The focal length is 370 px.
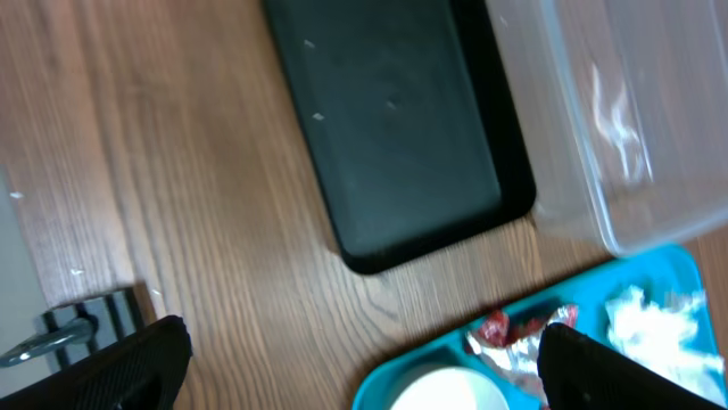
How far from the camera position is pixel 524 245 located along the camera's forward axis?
0.376 m

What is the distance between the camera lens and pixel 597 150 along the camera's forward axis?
396 mm

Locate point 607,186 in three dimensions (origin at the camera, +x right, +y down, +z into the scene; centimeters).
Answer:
(26.5, -2.2, 39.9)

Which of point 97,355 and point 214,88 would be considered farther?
point 214,88

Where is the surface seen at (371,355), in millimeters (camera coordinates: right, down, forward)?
(6, 138, 340)

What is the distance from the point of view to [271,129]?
31.8cm

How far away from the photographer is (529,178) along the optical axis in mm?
329

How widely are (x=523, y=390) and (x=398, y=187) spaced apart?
0.754 ft

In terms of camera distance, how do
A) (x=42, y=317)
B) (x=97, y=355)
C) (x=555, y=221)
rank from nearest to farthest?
(x=97, y=355)
(x=42, y=317)
(x=555, y=221)

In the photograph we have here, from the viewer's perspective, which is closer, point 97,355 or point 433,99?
point 97,355

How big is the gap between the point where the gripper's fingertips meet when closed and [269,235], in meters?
0.238

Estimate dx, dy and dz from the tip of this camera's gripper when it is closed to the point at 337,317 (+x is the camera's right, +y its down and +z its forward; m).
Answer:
(-0.024, 0.066, 0.237)

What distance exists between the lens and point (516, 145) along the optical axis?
13.05 inches

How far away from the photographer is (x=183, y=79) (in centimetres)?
30.2

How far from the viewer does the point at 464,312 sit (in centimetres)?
36.2

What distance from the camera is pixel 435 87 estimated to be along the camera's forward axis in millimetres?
350

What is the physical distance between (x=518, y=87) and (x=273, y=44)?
0.699 ft

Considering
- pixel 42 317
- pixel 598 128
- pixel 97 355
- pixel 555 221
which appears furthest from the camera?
pixel 598 128

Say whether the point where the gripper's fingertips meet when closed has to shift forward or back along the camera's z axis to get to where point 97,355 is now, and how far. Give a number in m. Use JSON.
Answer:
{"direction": "back", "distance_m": 0.026}

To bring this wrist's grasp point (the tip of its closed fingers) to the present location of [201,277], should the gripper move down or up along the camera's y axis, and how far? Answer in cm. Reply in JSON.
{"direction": "down", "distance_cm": 2.5}

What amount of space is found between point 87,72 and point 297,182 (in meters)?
0.183

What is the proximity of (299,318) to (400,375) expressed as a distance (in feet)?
0.358

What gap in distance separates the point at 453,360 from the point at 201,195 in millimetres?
275

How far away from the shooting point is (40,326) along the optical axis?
0.864 ft

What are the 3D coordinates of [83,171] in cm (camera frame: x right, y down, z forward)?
(-22.0, -2.7, 28.6)

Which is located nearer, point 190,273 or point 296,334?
point 190,273

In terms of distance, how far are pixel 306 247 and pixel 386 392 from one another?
6.06 inches
